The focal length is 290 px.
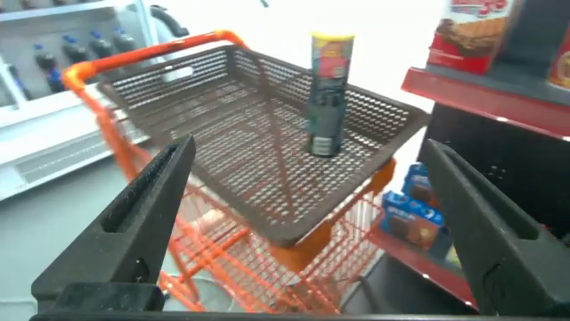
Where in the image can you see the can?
(327, 94)

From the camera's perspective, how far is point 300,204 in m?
0.45
